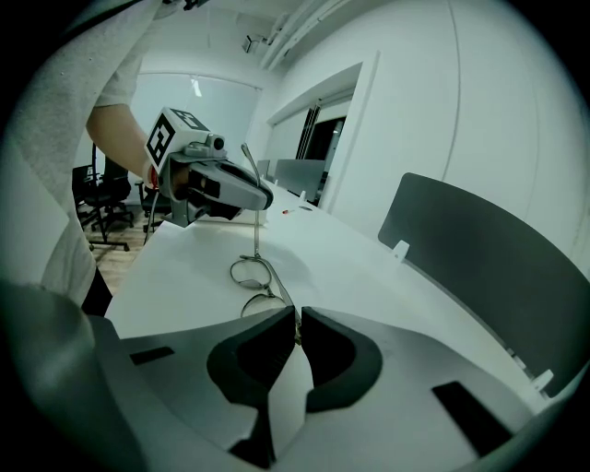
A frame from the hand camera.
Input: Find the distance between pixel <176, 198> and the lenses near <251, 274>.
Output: Estimated: 139 mm.
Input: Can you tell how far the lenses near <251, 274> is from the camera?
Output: The lenses near <251, 274> sits about 185 mm away.
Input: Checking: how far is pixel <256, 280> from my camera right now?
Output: It's about 177 mm away.
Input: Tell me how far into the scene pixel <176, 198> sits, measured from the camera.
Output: About 139 mm from the camera.
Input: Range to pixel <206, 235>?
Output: It's about 234 mm away.
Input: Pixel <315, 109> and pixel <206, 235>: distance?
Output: Looks like 1724 mm.
